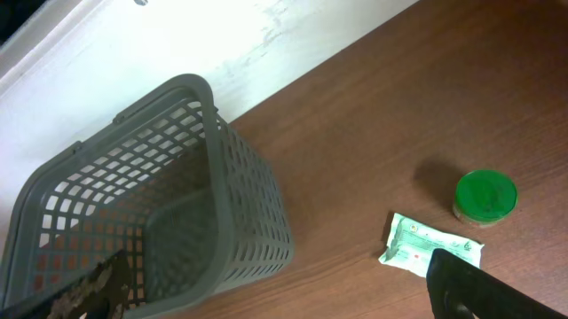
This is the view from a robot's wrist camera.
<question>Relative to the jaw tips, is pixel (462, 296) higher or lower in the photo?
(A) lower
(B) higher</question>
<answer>A</answer>
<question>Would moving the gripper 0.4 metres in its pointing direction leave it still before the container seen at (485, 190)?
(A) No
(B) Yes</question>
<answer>A</answer>
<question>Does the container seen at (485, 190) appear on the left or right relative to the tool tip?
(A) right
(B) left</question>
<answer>A</answer>
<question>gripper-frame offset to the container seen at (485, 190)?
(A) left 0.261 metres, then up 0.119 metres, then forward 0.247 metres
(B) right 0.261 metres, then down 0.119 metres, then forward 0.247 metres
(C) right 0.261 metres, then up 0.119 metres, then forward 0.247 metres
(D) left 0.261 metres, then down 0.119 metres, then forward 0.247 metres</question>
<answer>B</answer>
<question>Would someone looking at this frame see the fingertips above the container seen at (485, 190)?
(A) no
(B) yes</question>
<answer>A</answer>
